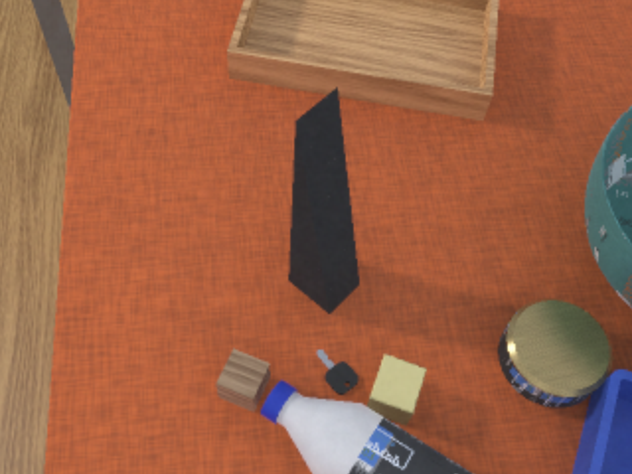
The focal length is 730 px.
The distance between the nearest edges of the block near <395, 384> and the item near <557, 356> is 69 millimetres.
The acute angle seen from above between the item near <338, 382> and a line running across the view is 51°.
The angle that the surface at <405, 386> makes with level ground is 0°.
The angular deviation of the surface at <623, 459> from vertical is 90°.
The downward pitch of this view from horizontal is 58°.
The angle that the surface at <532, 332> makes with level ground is 0°.
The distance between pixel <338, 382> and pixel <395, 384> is 52 millimetres.
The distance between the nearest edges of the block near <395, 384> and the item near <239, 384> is 80 millimetres.
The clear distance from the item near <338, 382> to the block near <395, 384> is 13 millimetres.
